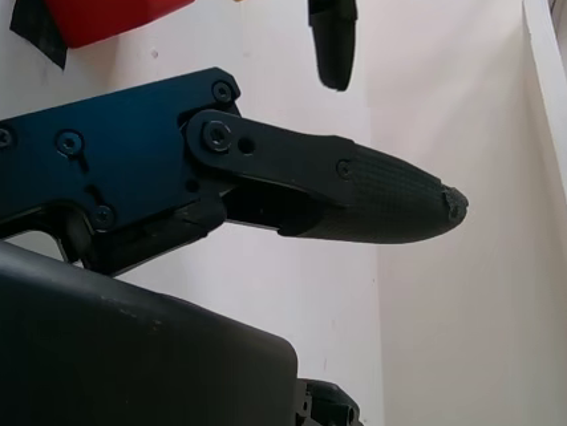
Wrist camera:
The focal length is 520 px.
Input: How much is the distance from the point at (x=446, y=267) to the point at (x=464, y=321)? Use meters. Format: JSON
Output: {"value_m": 0.073}
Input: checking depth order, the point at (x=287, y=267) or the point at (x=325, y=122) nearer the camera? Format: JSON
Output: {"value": "point at (x=287, y=267)"}
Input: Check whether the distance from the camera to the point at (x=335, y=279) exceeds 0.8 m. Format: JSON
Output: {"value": false}
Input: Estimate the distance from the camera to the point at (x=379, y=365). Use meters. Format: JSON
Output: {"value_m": 0.575}
